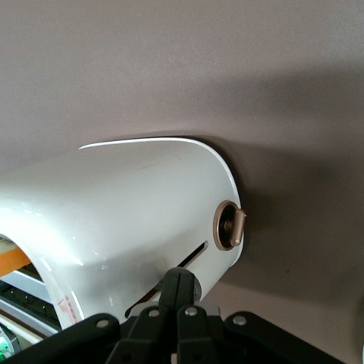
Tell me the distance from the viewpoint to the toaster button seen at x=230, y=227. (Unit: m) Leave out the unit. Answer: 0.229
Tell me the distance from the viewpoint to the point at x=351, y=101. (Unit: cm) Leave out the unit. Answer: 18.8
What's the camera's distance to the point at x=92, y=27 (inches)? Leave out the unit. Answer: 11.9
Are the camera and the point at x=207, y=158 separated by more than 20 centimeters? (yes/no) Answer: yes
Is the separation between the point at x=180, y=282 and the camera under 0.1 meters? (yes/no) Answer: no
